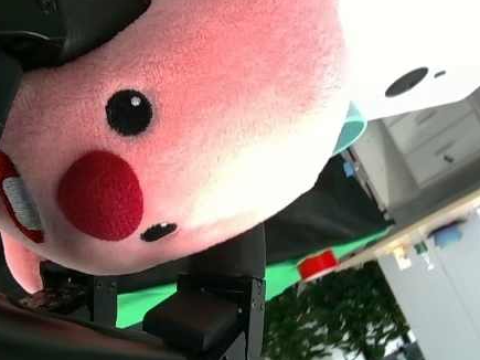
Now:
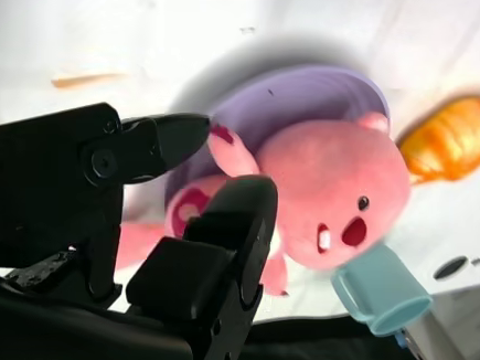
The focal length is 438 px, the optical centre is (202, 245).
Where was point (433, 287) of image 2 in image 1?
[383, 108]
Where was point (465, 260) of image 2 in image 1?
[425, 72]
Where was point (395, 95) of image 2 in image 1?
out of view
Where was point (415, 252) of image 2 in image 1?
[362, 60]
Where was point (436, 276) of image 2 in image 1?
[388, 93]
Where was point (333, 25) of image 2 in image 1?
out of view
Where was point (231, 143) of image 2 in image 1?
out of view
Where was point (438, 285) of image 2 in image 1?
[390, 104]
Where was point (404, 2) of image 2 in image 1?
out of view
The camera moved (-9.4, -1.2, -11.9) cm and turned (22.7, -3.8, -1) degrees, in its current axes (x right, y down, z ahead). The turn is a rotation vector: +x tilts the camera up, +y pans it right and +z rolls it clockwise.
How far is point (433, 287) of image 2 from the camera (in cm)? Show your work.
In image 1: (383, 108)
Lens distortion: small
Without the rotation = (383, 108) rotated by (-22.7, 3.8, 1) degrees = (411, 288)
Disparity in x = 411 - 433 = -22 px
Pixels from centre = 411 - 202 = 209 px
Depth = (focal length * move right - pixels from centre * move ahead) / disparity = (438 * (-9.4) - 209 * (-11.9)) / (-22) = (-4117.2 - (-2487.1)) / (-22) = -1630.1 / (-22) = 74.1 cm
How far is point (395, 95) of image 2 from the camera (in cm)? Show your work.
In image 1: out of view, so can't triangulate
Estimated depth: about 36.4 cm
